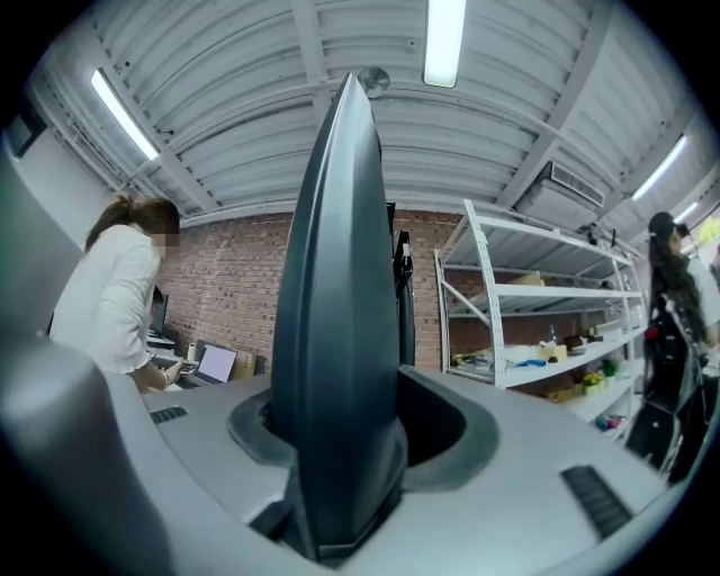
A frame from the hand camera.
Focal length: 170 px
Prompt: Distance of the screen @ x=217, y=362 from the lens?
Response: 91.5 cm or so.

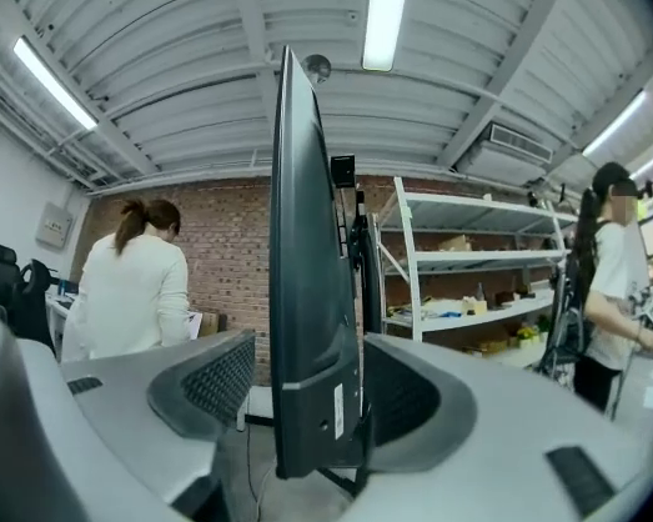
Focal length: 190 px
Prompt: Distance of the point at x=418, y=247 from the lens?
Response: 179.4 cm or so.

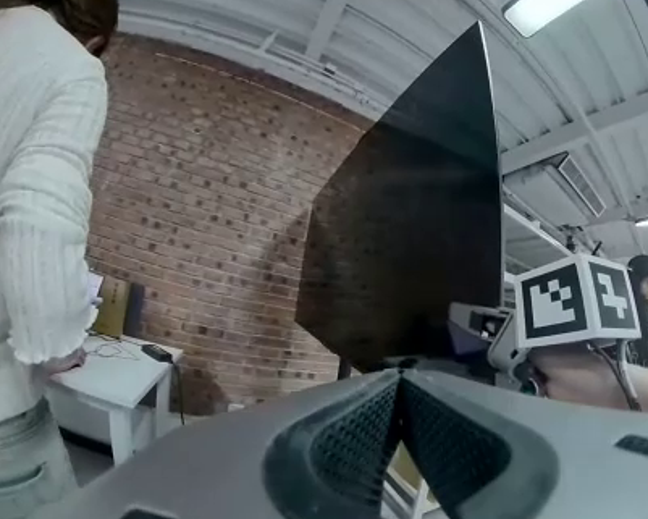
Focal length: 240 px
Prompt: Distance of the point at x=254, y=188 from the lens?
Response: 143.0 cm or so.

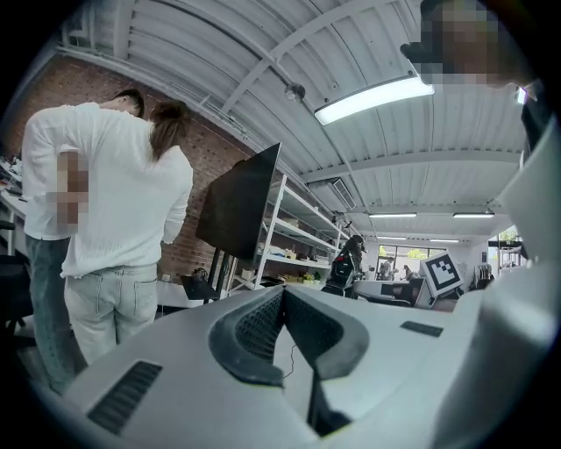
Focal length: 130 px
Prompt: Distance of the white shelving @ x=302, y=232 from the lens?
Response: 182.6 cm or so.

